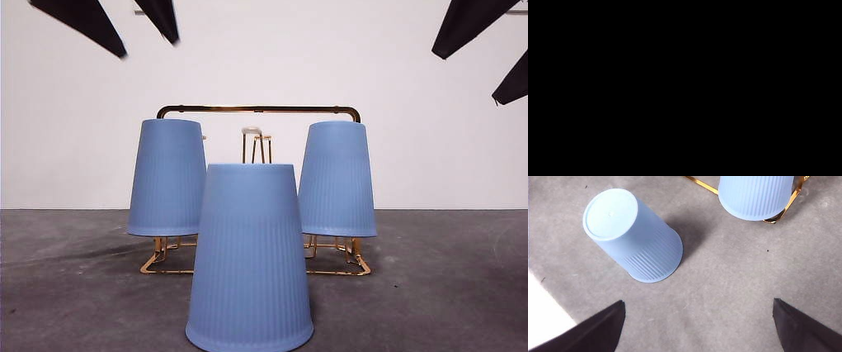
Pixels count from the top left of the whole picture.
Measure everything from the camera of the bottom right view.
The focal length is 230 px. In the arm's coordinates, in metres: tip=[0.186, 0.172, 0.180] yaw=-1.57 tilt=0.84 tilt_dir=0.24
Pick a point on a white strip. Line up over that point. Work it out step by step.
White strip: pixel (544, 319)
Going straight down, the gripper lands at: (734, 336)
Error right in the image ≈ -0.250 m
Error up in the image ≈ 0.022 m
Image right, in the arm's axes = (cos(yaw), sin(yaw)) = (cos(-1.57), sin(-1.57)) = (0.001, -1.000)
Image up, in the arm's axes = (-sin(yaw), cos(yaw)) = (1.000, 0.001)
Move = error right · image right + error up · image up = -0.250 · (0.001, -1.000) + 0.022 · (1.000, 0.001) = (0.022, 0.250) m
Goal = tip + move = (0.186, 0.172) + (0.022, 0.250) = (0.208, 0.422) m
Length of the move = √(0.022² + 0.250²) = 0.251 m
Lined up to begin with (within 0.02 m)? 0.251 ≥ 0.02, so no
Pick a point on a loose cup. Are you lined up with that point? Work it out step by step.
Loose cup: pixel (629, 233)
Going straight down, the gripper lands at: (734, 336)
Error right in the image ≈ -0.078 m
Error up in the image ≈ 0.080 m
Image right, in the arm's axes = (cos(yaw), sin(yaw)) = (cos(-1.57), sin(-1.57)) = (0.001, -1.000)
Image up, in the arm's axes = (-sin(yaw), cos(yaw)) = (1.000, 0.001)
Move = error right · image right + error up · image up = -0.078 · (0.001, -1.000) + 0.080 · (1.000, 0.001) = (0.080, 0.078) m
Goal = tip + move = (0.186, 0.172) + (0.080, 0.078) = (0.266, 0.250) m
Length of the move = √(0.080² + 0.078²) = 0.112 m
Lined up (within 0.02 m)? 0.112 ≥ 0.02, so no
